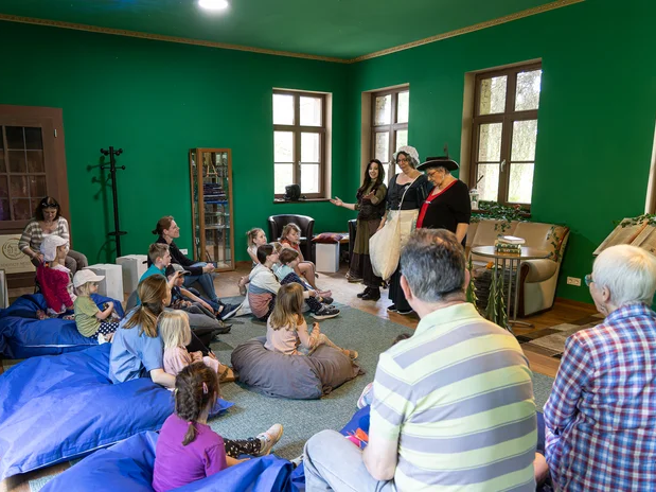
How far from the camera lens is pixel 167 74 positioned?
6.69 meters

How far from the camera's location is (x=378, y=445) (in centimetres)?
131

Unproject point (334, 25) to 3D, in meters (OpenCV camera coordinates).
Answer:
(0.08, -2.64, 6.07)

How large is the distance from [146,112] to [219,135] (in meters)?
1.02

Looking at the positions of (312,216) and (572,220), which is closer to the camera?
(572,220)

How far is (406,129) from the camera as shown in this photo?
7.47 metres

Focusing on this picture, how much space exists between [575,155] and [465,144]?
1499 millimetres

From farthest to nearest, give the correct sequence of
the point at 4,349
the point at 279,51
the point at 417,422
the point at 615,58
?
the point at 279,51 → the point at 615,58 → the point at 4,349 → the point at 417,422

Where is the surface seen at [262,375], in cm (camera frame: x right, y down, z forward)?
(-41, 81, 317)

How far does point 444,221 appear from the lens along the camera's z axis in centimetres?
420

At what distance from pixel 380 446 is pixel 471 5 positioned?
5.15 meters

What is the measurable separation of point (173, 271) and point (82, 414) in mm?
1937

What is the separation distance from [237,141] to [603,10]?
15.5 ft

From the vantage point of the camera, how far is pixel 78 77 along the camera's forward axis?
6.12 metres

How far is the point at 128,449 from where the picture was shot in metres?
2.17

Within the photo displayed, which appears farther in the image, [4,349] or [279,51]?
[279,51]

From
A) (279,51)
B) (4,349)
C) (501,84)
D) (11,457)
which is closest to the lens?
(11,457)

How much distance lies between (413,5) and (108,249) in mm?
4678

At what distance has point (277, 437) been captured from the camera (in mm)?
2538

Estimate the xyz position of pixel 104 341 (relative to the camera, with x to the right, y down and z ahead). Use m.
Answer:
(-1.61, 0.69, 3.65)

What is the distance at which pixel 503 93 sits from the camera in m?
6.08

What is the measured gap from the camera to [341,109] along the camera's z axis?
8241mm

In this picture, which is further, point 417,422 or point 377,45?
point 377,45
